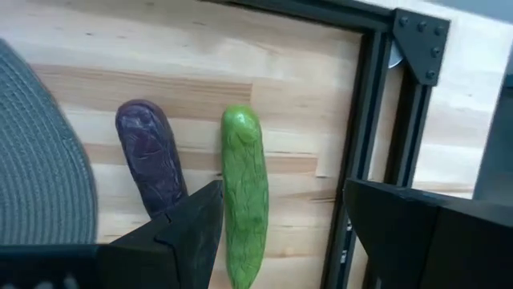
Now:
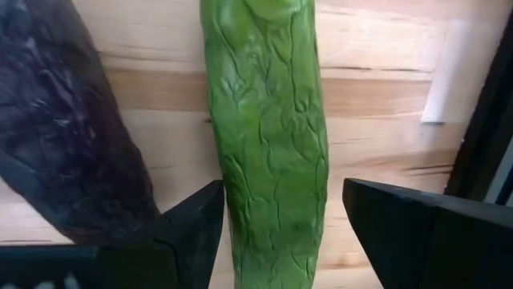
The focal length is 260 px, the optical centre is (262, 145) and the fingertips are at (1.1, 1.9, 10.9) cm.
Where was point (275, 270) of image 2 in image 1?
[246, 242]
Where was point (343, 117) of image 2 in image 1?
[280, 173]
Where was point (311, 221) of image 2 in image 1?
[262, 217]
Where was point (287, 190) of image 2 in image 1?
[252, 203]
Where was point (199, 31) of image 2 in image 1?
[215, 137]
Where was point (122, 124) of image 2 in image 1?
[182, 175]
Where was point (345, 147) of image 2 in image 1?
[281, 187]
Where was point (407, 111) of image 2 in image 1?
[308, 171]
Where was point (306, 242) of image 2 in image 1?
[260, 227]
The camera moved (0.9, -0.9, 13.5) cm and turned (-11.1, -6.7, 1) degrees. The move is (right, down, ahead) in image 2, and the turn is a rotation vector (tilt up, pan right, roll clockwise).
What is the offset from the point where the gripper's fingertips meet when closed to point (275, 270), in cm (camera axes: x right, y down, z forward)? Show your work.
Match in image 1: (246, 242)
Lens distortion: small
With the camera's turn undone = (246, 242) rotated by (11.1, 6.7, -1) degrees = (278, 188)
Parallax in y = 188 - 270 = -82 px
Pixels from centre = 188 - 145 = 43 px
Depth = (focal length * move down - pixels from centre * move ahead) / parallax = (260 * (-0.9) - 43 * 13.5) / (-82) = (-234 - 580.5) / (-82) = -814.5 / (-82) = 9.9 cm
Right of the camera = (x - centre x) * depth / focal length = (275 - 262) * 9.9 / 260 = 0.5 cm
Down from the camera = (y - centre y) * depth / focal length = (270 - 145) * 9.9 / 260 = 4.8 cm
Offset = (right, down, depth) - fingertips = (0.5, 4.8, 9.9) - (1.1, 1.9, 10.9) = (-0.6, 2.9, -1.0) cm
Between the fingers? no
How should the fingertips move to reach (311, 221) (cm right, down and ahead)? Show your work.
Match in image 1: (262, 217)
Lens distortion: small
With the camera's turn undone = (262, 217) rotated by (11.1, 6.7, -1) degrees = (293, 165)
Parallax in y = 165 - 221 = -56 px
Pixels from centre = 165 - 145 = 20 px
Depth = (focal length * move down - pixels from centre * move ahead) / parallax = (260 * (-0.9) - 20 * 13.5) / (-56) = (-234 - 270) / (-56) = -504 / (-56) = 9.0 cm
Right of the camera = (x - centre x) * depth / focal length = (311 - 262) * 9.0 / 260 = 1.7 cm
Down from the camera = (y - centre y) * depth / focal length = (221 - 145) * 9.0 / 260 = 2.6 cm
Offset = (right, down, depth) - fingertips = (1.7, 2.6, 9.0) - (1.1, 1.9, 10.9) = (0.6, 0.7, -1.9) cm
Between the fingers? yes
